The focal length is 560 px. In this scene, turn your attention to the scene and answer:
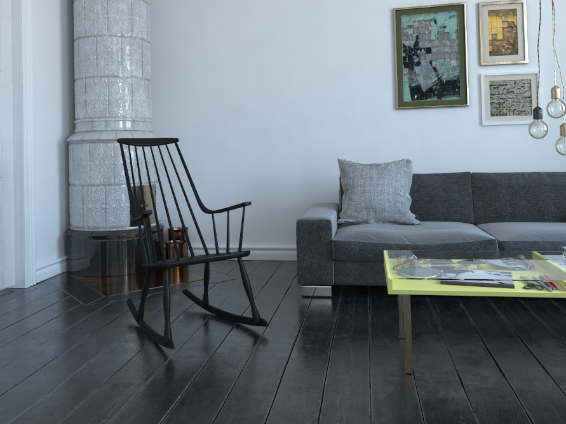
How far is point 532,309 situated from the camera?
3216mm

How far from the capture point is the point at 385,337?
9.18 ft

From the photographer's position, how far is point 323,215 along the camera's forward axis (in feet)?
11.8

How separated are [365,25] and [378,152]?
3.38 feet

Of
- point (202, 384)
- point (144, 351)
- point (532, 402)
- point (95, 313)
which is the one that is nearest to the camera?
point (532, 402)

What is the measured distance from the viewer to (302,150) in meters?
4.59

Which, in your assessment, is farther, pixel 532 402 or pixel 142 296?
pixel 142 296

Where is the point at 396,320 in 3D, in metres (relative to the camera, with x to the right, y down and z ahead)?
(0.59, 0.56, 3.05)

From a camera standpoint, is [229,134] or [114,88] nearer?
[114,88]

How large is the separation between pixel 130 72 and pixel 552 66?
3248 mm

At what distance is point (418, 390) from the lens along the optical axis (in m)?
2.20

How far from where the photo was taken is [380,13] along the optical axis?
4.38 m

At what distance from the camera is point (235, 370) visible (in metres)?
2.42

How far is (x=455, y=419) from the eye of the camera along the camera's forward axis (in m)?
1.97

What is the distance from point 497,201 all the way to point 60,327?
116 inches

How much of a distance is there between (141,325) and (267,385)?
971mm

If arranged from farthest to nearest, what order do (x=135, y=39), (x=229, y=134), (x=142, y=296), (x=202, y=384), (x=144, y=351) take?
(x=229, y=134), (x=135, y=39), (x=142, y=296), (x=144, y=351), (x=202, y=384)

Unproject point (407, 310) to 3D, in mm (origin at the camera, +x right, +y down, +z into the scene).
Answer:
(498, 389, 2328)

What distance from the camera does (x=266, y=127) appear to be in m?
4.62

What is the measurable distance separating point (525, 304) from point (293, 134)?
7.06 ft

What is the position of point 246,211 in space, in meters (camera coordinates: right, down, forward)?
(-0.30, -0.01, 4.72)

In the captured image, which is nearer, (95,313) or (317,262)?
(95,313)

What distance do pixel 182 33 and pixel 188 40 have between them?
0.26ft
